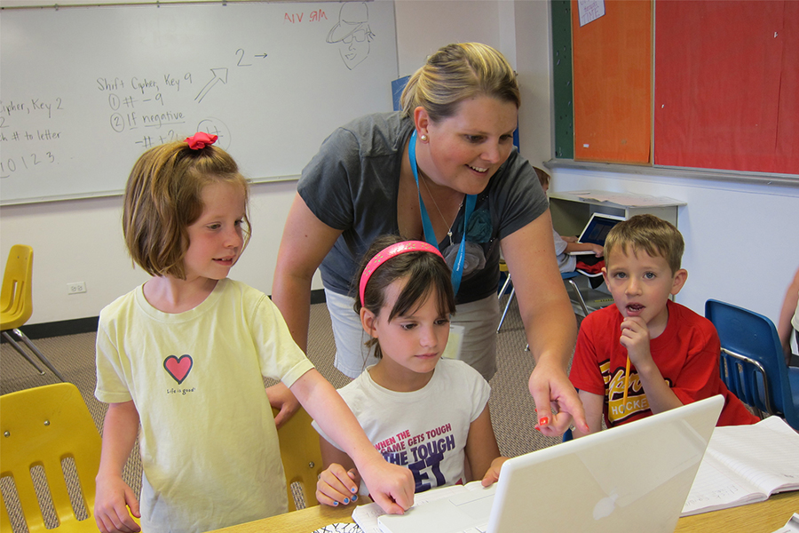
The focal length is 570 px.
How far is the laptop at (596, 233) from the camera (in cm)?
353.9
